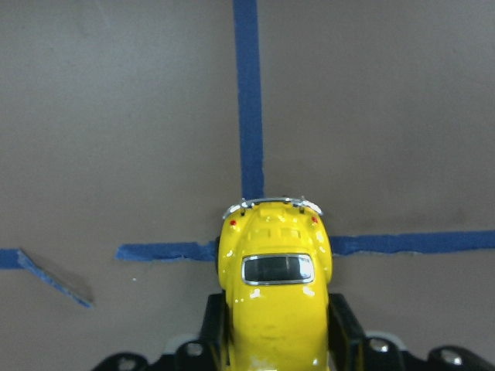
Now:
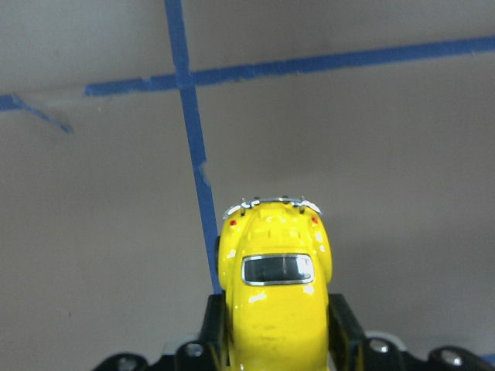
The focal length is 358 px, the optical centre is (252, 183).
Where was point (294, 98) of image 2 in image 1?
[405, 286]
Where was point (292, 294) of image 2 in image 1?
moved
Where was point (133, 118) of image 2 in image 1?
[178, 294]
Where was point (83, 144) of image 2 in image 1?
[106, 322]
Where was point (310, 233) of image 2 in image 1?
moved
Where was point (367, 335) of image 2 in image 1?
on the gripper
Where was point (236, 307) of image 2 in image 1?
moved
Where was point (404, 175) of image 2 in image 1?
out of view
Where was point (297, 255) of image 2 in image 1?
moved
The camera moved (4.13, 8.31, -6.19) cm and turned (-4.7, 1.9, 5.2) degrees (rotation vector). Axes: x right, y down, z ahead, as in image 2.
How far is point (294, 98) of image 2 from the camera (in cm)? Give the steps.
Same point in image 1: (405, 286)
Lens distortion: small
Corrected for the turn = (405, 286) rotated by (4.7, -1.9, -5.2) degrees = (396, 241)
Parallax in y = 241 − 98 = 143 px
Pixels from centre = 241 − 183 = 58 px
Depth = (focal length × move down − pixels from centre × move ahead) / parallax = (358 × 8.31 − 58 × (-6.19)) / 143 = (2974.98 − (-359.02)) / 143 = 3334 / 143 = 23.3 cm
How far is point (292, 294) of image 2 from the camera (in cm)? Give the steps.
Same point in image 1: it moved, so can't triangulate
Depth ≈ 13.4 cm
